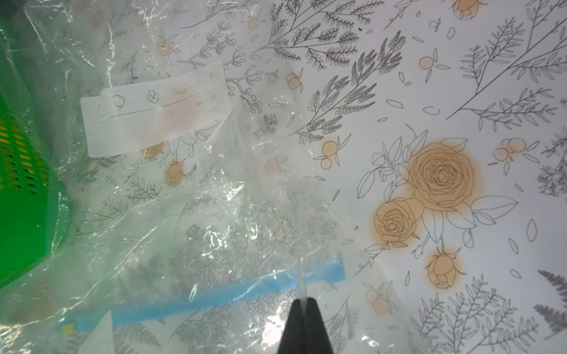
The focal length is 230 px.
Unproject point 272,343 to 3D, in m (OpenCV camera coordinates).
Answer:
(-0.007, 0.113, 0.168)

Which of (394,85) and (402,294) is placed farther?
(394,85)

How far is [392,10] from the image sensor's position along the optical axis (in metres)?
0.175

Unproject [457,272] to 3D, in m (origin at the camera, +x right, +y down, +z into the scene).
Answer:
(0.110, 0.056, 0.138)

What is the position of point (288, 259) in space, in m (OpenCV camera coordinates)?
(0.005, 0.057, 0.172)

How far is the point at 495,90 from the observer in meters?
0.145

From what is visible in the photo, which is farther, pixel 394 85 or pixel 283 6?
pixel 283 6

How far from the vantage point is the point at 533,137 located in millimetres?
135

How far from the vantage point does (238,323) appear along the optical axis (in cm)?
17.8

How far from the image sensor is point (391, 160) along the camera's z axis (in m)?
0.159

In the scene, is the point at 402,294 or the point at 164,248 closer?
the point at 402,294

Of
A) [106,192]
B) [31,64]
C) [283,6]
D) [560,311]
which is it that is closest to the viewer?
[560,311]

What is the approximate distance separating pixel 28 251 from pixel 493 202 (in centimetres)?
35.6

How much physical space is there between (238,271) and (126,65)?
0.750ft

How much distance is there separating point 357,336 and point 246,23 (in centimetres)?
25.2

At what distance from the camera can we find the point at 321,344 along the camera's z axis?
0.068 meters

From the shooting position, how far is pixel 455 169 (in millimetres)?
146

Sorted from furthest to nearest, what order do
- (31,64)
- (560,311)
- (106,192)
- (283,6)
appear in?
(31,64) → (106,192) → (283,6) → (560,311)

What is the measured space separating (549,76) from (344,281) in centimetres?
18.2

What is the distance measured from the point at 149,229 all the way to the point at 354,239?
0.179m

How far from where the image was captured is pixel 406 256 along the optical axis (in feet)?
0.486

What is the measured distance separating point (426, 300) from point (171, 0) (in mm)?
334

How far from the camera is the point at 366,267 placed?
155 millimetres
